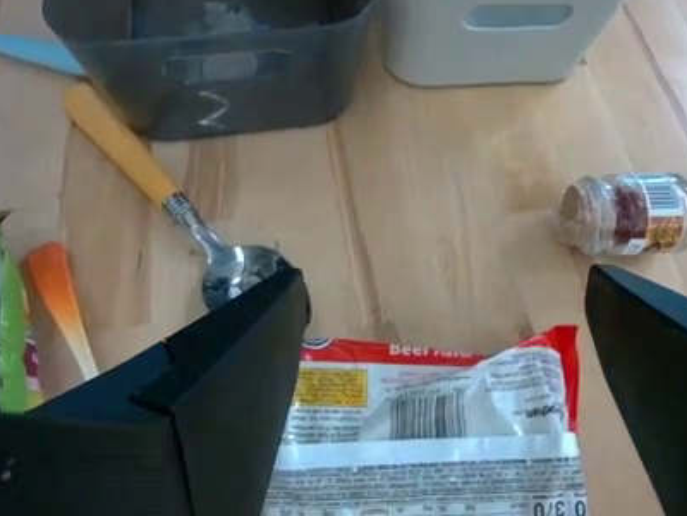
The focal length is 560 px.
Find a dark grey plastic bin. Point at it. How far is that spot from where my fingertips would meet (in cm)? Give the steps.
Where the fingertips would meet: at (460, 299), depth ≈ 10.9 cm
Dark grey plastic bin: at (208, 6), depth ≈ 34.6 cm
Forward = object depth − fingertip depth = 34.6 − 10.9 = 23.7 cm
Right of the fingertips ≈ -13.3 cm
Down from the fingertips ≈ -14.1 cm
Total distance = √(forward² + right² + down²) = √(23.7² + (-13.3)² + (-14.1)²) = 30.6 cm
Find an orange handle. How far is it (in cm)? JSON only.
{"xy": [90, 112], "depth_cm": 29.6}
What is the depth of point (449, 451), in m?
0.210
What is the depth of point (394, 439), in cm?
20.9
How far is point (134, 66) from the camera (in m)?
0.239
